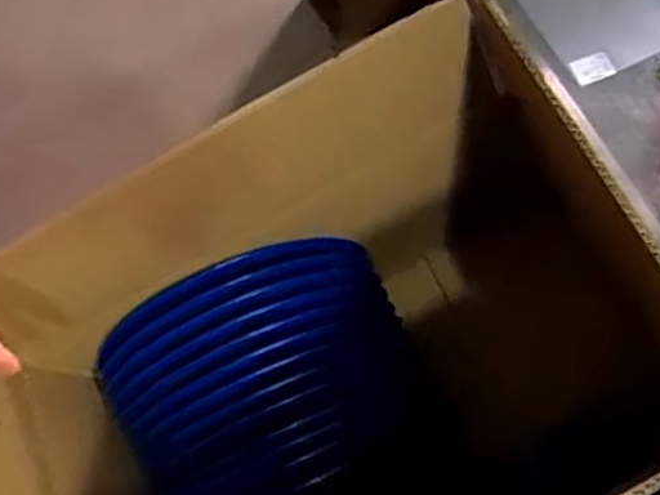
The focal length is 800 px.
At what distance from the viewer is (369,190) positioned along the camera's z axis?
85.5cm

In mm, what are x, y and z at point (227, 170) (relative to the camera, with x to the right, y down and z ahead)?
(-89, -68, 713)

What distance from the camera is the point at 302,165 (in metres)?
0.758

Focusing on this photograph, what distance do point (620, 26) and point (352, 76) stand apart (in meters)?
0.317

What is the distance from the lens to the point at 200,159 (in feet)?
2.239

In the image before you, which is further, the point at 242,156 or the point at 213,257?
the point at 213,257

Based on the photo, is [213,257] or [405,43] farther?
[213,257]

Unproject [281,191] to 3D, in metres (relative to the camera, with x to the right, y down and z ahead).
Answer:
(-0.046, -0.055, 0.781)

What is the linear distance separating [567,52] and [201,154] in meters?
0.384

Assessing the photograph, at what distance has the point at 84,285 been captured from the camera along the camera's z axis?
0.762 meters

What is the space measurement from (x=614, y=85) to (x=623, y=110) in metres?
0.029

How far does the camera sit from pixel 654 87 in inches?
29.92

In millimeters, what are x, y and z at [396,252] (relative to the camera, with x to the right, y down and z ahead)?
(91, 5, 1100)

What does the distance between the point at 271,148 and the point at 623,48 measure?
1.217 ft

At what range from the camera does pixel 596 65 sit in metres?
0.773

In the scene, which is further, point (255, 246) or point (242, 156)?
point (255, 246)

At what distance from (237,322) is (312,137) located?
0.218 metres

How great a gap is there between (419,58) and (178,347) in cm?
38.3

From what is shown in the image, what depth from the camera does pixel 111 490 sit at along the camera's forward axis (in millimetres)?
828

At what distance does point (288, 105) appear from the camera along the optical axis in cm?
64.9

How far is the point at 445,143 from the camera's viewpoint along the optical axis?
0.830 m

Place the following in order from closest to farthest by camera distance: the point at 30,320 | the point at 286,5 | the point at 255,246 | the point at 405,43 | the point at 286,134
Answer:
1. the point at 405,43
2. the point at 286,134
3. the point at 30,320
4. the point at 255,246
5. the point at 286,5

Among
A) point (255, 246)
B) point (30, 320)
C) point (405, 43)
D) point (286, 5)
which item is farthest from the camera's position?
point (286, 5)
